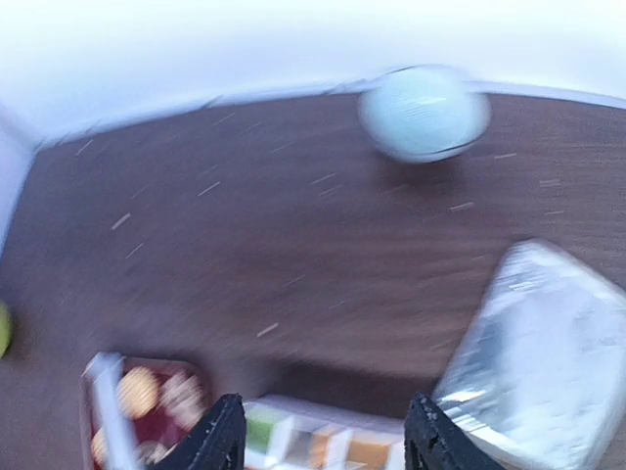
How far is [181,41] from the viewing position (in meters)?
0.362

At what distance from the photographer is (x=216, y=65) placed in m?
0.402

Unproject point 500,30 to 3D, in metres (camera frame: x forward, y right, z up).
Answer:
(0.297, 0.212, 0.234)

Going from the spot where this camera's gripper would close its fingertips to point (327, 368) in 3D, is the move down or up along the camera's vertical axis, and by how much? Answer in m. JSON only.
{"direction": "down", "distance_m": 0.067}

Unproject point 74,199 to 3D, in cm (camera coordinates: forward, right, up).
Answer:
(42.3, -38.2, 5.2)

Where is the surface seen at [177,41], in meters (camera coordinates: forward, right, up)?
(0.361, -0.185, 0.251)

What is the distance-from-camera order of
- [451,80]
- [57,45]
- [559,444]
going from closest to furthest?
1. [559,444]
2. [451,80]
3. [57,45]

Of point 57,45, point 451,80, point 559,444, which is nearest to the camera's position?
point 559,444

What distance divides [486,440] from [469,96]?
0.333m

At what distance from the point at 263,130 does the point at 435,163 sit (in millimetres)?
205

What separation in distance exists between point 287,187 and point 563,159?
0.322 meters

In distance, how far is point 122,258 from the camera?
0.364 meters

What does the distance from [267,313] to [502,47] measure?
1.331ft

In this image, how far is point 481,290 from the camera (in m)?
0.277

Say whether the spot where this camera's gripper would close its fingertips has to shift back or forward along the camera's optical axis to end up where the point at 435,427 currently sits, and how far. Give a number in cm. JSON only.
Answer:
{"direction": "back", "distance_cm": 2.4}

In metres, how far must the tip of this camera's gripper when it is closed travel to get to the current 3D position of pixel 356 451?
0.159

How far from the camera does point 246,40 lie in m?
0.362

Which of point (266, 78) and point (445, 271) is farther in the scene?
point (266, 78)

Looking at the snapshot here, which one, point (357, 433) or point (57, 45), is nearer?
point (357, 433)

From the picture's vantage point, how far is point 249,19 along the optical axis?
1.087 ft

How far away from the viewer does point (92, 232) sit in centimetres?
39.0

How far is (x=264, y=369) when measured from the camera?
0.947 feet

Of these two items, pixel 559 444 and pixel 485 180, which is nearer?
pixel 559 444

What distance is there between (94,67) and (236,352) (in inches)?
18.49

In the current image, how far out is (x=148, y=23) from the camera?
0.330 m

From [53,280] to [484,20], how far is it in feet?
2.172

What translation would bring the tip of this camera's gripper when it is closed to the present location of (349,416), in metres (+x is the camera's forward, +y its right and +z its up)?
(0.167, 0.026, -0.106)
